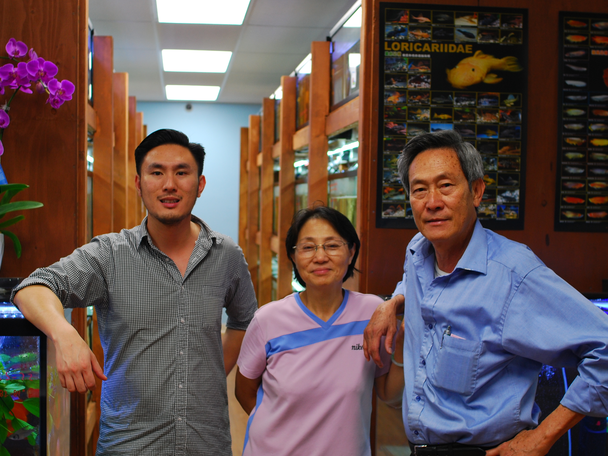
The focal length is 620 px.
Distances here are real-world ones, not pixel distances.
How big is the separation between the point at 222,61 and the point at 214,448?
650 centimetres

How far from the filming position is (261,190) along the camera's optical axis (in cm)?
751

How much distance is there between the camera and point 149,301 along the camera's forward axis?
1703mm

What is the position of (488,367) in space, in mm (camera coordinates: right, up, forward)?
(415, -312, 1381)

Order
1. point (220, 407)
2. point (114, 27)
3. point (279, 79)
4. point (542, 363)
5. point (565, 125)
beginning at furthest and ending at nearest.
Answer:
point (279, 79), point (114, 27), point (565, 125), point (220, 407), point (542, 363)

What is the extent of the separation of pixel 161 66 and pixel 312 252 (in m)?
6.68

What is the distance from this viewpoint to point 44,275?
1545mm

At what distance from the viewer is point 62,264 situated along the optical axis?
162cm

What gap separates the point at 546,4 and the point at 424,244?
1.95m

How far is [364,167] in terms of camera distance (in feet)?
9.60

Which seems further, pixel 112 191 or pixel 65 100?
pixel 112 191

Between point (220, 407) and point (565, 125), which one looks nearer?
point (220, 407)

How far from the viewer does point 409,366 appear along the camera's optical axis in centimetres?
156

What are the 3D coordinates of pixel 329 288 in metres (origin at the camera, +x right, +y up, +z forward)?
(0.07, -0.17, 1.73)

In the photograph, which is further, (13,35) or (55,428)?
(13,35)

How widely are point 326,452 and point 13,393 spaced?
997 mm

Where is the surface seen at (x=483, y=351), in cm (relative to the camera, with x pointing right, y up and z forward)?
(40, -28, 139)

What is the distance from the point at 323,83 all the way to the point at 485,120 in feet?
4.43

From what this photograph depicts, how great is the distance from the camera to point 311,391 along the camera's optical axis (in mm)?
1621

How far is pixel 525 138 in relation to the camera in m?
2.99

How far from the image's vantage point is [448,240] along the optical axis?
1498 millimetres

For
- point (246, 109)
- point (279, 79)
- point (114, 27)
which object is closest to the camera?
point (114, 27)

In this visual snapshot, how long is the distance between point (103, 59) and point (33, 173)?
5.97 ft
